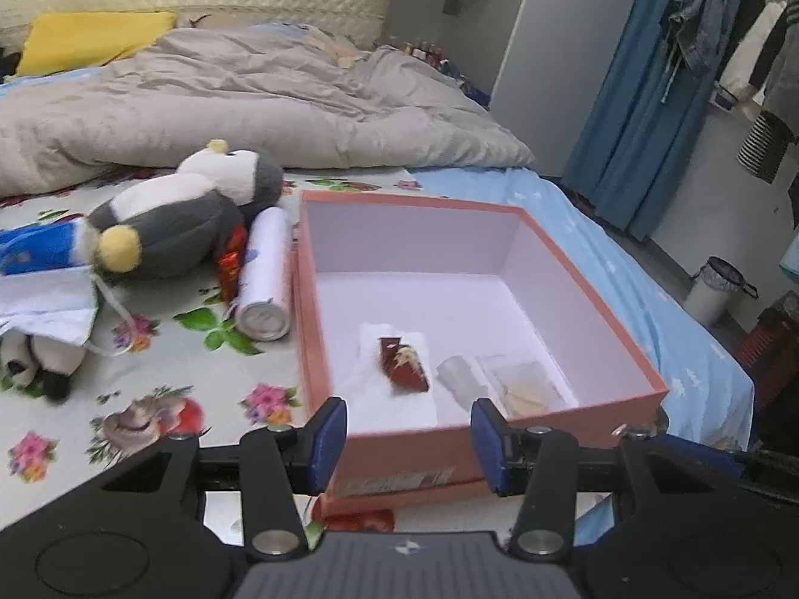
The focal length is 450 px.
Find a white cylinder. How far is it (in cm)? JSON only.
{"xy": [262, 315], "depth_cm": 45.5}
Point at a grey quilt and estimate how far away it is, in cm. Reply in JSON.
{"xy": [246, 88], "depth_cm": 87.5}
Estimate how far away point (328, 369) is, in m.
0.311
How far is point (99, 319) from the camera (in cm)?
42.7
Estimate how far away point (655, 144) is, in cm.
196.3
